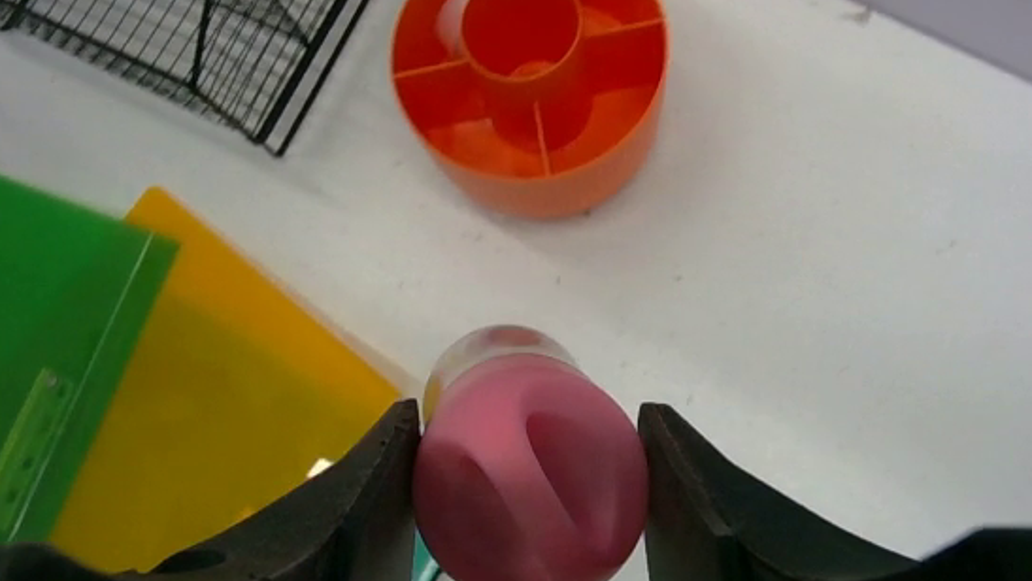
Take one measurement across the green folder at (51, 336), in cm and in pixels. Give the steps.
Physical span ≈ 22.1 cm
Endpoints: (51, 197), (51, 527)
Apparent span = 527 − 197 = 330 px
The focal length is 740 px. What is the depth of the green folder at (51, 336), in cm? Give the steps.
Distance from the camera = focal length × physical span ÷ apparent span = 740 × 22.1 ÷ 330 = 49.6 cm
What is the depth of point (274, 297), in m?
0.475
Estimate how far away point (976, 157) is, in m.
0.452
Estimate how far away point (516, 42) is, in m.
0.403
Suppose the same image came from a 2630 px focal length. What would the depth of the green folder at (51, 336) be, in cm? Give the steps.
Distance from the camera = focal length × physical span ÷ apparent span = 2630 × 22.1 ÷ 330 = 176.1 cm
